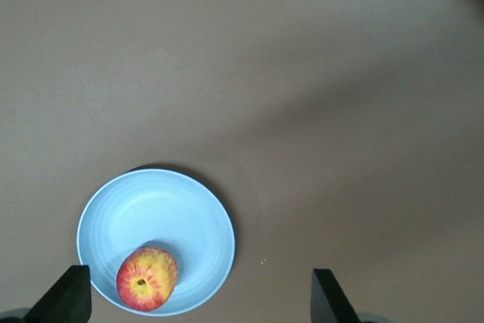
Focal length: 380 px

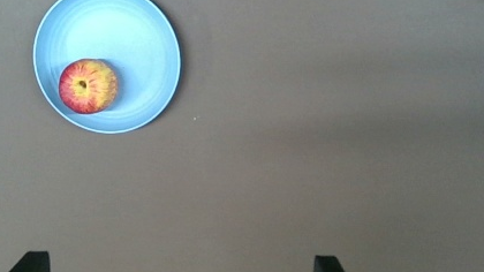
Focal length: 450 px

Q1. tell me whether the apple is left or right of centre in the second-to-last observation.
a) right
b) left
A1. b) left

